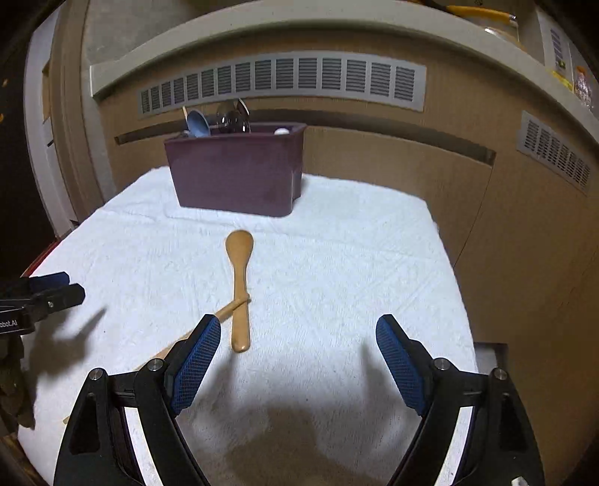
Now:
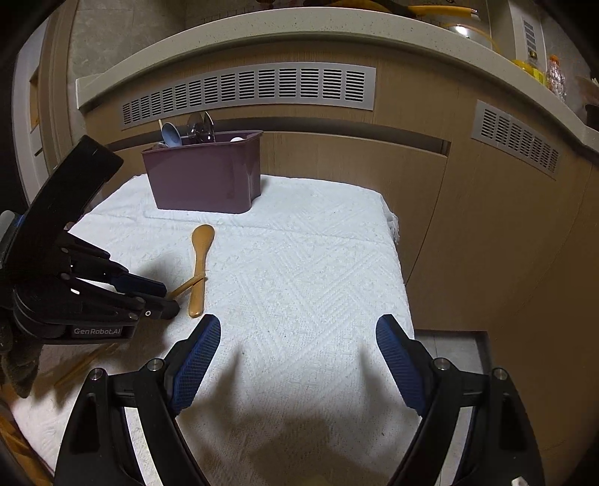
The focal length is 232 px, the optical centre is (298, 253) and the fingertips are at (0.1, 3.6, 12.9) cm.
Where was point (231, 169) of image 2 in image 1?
[270, 166]
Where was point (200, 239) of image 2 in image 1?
[237, 248]
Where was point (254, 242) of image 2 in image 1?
[303, 254]
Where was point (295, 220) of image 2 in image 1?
[346, 230]
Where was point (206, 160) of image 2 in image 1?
[240, 153]
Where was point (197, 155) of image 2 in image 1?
[230, 147]
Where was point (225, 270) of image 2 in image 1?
[273, 290]
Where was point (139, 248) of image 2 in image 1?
[161, 255]
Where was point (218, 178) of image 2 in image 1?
[257, 175]
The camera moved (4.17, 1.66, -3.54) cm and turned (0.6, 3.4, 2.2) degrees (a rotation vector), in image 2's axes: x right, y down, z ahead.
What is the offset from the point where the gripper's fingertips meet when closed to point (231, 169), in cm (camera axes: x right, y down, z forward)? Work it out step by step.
Match in image 1: (270, 166)
Lens distortion: too large to triangulate
Depth ≈ 27.6 cm
Right of the camera ≈ -8.7 cm
Down from the camera ≈ -10.8 cm
Offset = (right, down, depth) − fingertips = (-8.7, -10.8, 27.6) − (0.1, 3.6, 12.9) = (-8.8, -14.4, 14.7) cm
Would the fingertips close on that exact spot? no
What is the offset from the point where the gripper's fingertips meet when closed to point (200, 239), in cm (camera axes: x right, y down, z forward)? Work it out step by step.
Match in image 1: (237, 248)
Lens distortion: too large to triangulate
Depth ≈ 25.6 cm
Right of the camera ≈ -11.6 cm
Down from the camera ≈ -1.7 cm
Offset = (right, down, depth) − fingertips = (-11.6, -1.7, 25.6) − (0.1, 3.6, 12.9) = (-11.7, -5.3, 12.7) cm
Would the fingertips close on that exact spot? no
